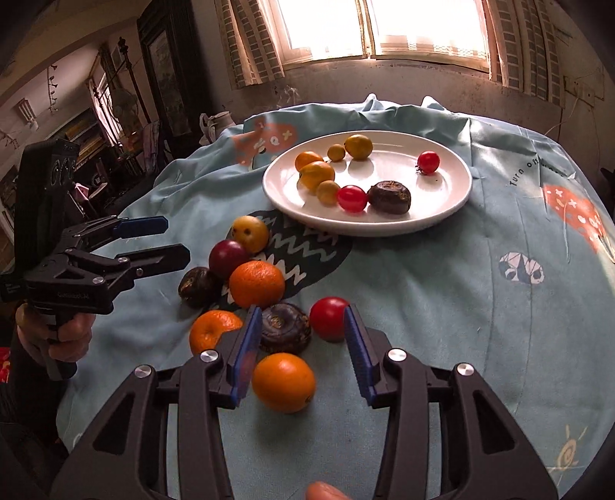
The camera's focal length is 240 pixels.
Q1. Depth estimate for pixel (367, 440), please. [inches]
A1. Roughly 4.1 in

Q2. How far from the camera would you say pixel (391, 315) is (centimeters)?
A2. Roughly 15.7 cm

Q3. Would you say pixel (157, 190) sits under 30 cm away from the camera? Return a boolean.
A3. False

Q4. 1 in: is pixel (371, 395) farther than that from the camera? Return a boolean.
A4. True

